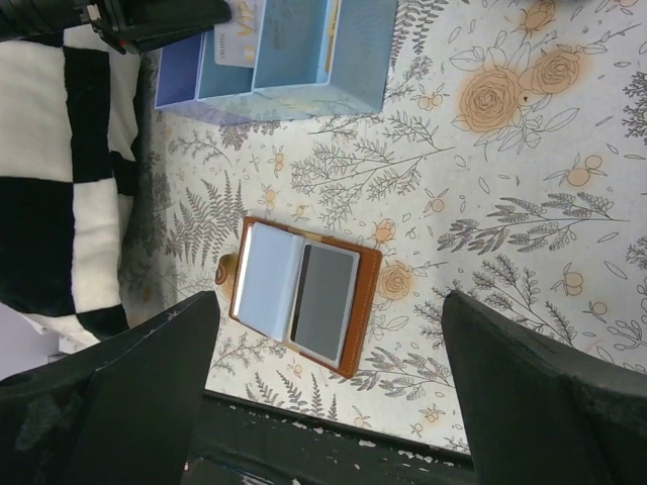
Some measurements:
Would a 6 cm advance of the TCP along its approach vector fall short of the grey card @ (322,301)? yes
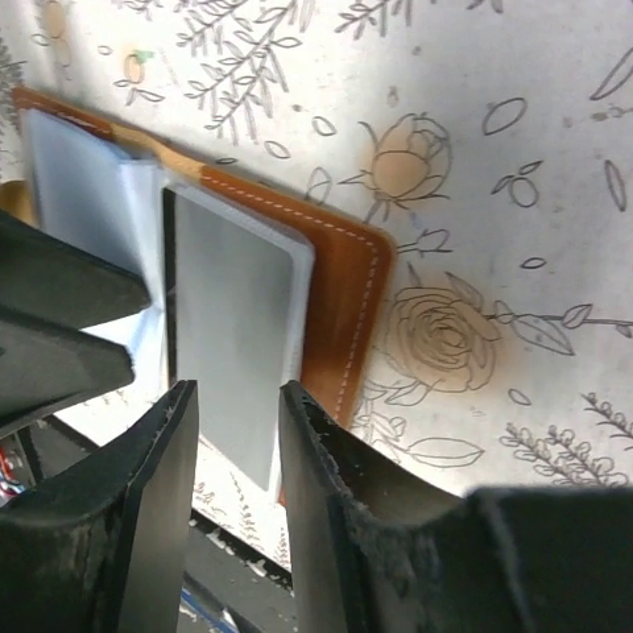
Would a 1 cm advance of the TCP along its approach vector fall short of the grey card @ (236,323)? yes
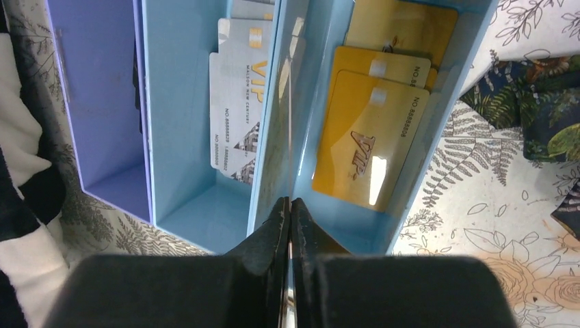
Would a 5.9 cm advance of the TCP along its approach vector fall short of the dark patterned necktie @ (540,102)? no
